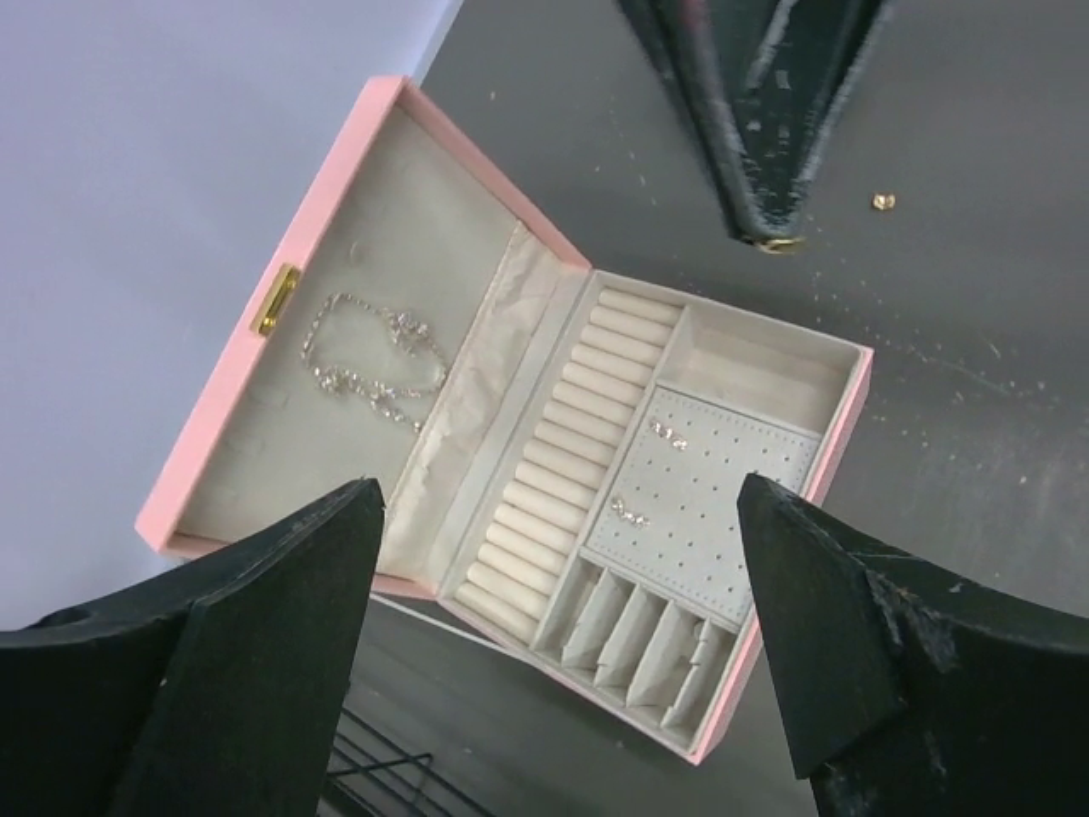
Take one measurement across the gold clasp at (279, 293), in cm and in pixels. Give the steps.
Actual size ≈ 3.2 cm
Edge pixels: (259, 334), (294, 266)
Size in the image = sqrt((294 - 259)^2 + (334 - 266)^2) = 76 px
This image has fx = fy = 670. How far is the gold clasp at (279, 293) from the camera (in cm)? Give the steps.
Distance from the camera = focal length * actual size / size in the image = 670 * 3.2 / 76 = 28.2 cm
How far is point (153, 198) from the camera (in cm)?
51.4
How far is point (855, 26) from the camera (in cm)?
15.3
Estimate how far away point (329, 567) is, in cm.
11.5
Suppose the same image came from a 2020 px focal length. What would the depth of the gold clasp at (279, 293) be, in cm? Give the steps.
Distance from the camera = focal length * actual size / size in the image = 2020 * 3.2 / 76 = 85.1 cm
